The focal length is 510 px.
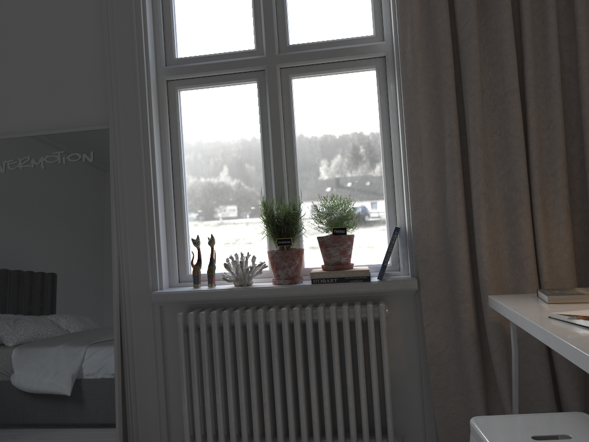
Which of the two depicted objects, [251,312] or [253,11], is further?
[253,11]

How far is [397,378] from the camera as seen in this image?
80.9 inches

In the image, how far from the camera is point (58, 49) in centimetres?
228

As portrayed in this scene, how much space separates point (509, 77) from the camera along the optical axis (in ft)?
6.14

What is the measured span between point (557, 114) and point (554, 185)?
0.26m

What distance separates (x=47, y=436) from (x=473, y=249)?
1.91 m

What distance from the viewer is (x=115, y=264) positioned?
7.12 feet

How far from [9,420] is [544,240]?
89.9 inches

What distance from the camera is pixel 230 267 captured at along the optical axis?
2.20 metres

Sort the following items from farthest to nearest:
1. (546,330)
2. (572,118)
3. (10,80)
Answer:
(10,80), (572,118), (546,330)

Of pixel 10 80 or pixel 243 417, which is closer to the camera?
pixel 243 417

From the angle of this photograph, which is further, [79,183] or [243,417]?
[79,183]

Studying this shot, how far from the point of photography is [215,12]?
7.55 ft

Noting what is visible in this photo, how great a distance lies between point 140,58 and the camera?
220 centimetres

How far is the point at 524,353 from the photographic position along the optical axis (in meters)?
1.84

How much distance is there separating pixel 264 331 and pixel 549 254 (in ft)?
3.59

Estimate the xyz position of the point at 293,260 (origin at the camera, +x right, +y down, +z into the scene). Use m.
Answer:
(-0.01, 0.17, 2.07)

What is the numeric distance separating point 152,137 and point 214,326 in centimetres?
85

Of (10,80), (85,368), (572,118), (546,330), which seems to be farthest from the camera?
(10,80)

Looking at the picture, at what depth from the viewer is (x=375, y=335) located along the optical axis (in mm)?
2069

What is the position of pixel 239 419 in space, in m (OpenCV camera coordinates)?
(-0.23, 0.82, 2.10)

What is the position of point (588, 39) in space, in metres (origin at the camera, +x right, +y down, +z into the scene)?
(1.05, -0.64, 1.82)

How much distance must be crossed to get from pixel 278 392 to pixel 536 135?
53.9 inches
